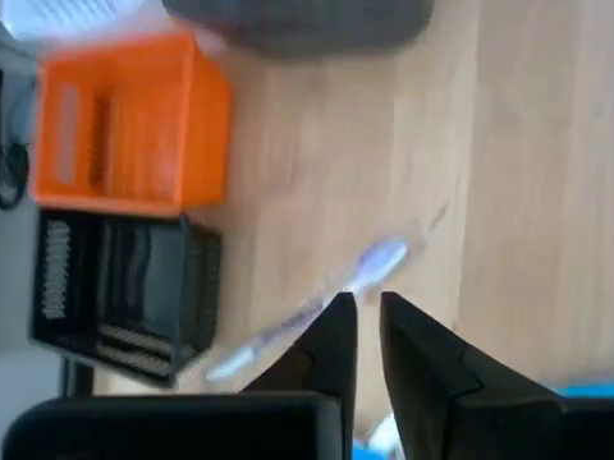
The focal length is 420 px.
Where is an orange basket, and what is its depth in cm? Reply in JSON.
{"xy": [136, 96], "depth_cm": 33.7}
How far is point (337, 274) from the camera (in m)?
0.264
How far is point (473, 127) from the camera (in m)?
0.229
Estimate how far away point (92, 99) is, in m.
0.333
